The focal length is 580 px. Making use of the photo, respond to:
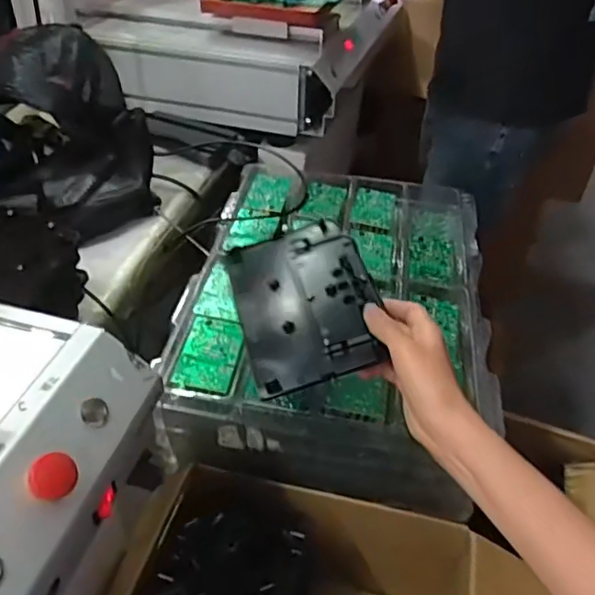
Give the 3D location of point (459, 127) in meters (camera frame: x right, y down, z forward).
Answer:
(0.306, -0.321, 1.094)

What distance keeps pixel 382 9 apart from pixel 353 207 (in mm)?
629

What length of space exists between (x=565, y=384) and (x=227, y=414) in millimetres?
1441

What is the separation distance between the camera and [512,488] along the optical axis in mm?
432

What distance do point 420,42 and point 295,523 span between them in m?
1.12

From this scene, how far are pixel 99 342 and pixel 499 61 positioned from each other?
93.3cm

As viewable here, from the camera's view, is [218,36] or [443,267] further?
[218,36]

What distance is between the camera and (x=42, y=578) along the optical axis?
14.10 inches

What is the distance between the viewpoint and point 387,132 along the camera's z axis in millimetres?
1485

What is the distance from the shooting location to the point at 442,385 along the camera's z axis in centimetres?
46.7

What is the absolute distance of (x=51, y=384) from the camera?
414 mm

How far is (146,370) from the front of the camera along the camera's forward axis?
0.47m

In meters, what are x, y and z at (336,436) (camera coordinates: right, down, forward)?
(0.040, 0.141, 0.589)

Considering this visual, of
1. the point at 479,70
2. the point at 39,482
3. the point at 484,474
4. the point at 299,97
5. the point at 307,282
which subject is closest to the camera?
the point at 39,482

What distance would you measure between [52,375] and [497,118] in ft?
3.37

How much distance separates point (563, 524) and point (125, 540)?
476 millimetres

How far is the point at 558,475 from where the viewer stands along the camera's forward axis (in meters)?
1.01

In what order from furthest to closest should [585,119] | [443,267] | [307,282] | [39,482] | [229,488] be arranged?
[585,119] → [443,267] → [229,488] → [307,282] → [39,482]

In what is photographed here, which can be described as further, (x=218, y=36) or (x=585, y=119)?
(x=585, y=119)

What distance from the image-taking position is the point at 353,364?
0.53 m

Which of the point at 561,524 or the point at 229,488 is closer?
the point at 561,524

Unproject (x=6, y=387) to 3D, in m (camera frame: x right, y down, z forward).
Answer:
(-0.204, 0.063, 0.407)

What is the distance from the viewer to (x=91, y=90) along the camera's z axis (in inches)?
30.68
